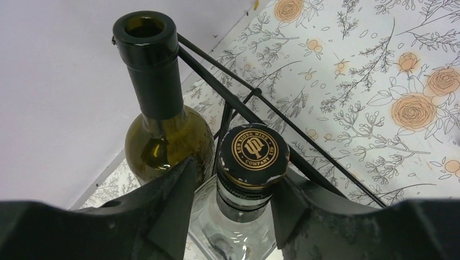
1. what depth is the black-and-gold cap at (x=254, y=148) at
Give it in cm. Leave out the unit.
9.5
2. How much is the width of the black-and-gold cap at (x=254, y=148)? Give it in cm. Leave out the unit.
2.7
